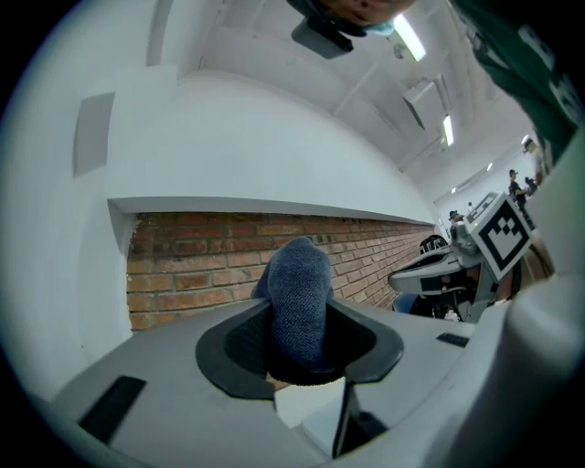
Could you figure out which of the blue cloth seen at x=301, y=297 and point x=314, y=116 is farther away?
point x=314, y=116
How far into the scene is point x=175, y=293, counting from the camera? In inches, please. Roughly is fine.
13 in
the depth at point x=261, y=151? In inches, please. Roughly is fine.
22 in
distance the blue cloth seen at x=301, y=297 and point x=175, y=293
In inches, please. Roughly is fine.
18 in
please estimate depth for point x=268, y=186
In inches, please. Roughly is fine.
19 in
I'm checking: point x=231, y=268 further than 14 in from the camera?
yes
